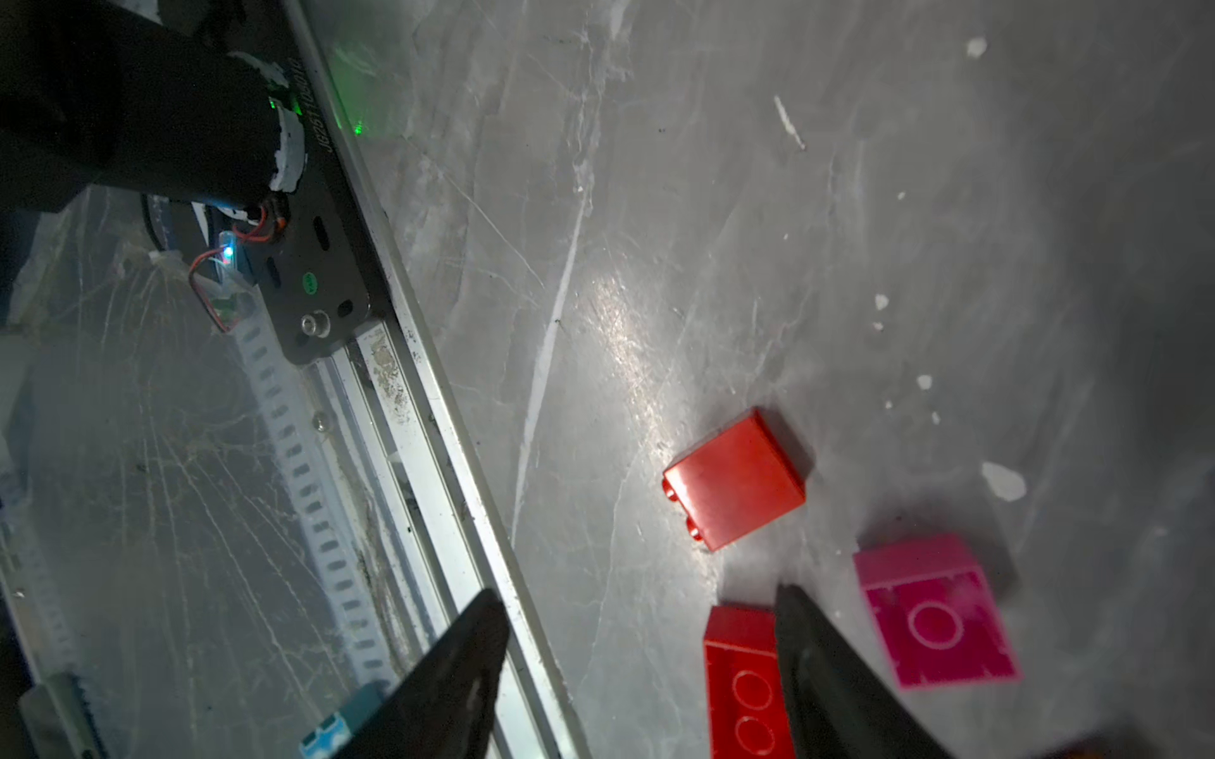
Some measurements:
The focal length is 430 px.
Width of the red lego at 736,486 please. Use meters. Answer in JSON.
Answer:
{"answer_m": 0.039}
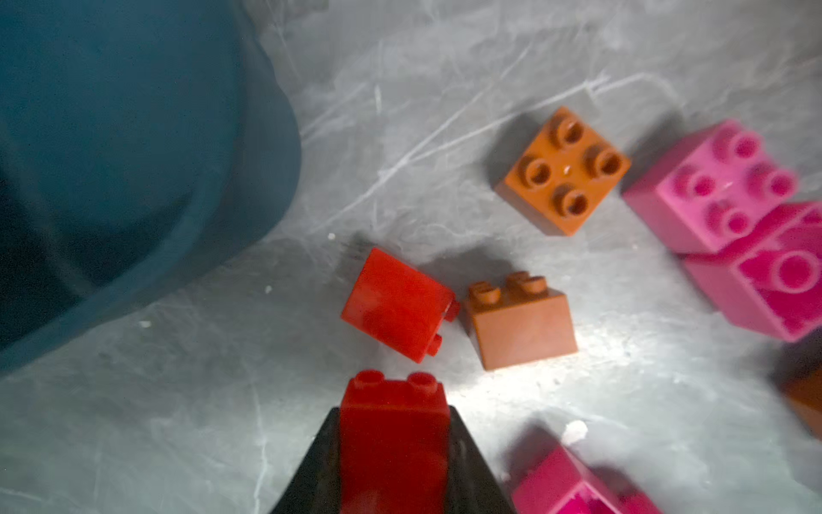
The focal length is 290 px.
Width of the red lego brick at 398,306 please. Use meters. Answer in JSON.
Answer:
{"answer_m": 0.037}
